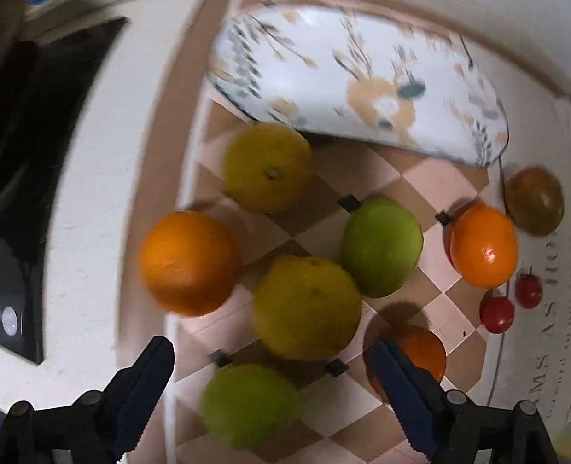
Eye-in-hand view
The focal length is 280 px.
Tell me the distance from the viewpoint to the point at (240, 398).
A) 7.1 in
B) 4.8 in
B
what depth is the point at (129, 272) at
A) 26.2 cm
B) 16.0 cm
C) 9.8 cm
B
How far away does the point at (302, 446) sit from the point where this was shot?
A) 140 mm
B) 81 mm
A
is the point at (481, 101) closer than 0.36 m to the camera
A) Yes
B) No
A
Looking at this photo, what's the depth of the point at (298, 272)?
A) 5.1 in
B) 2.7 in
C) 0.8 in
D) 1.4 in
A
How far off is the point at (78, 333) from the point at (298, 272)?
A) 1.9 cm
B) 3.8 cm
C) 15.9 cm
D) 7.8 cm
C
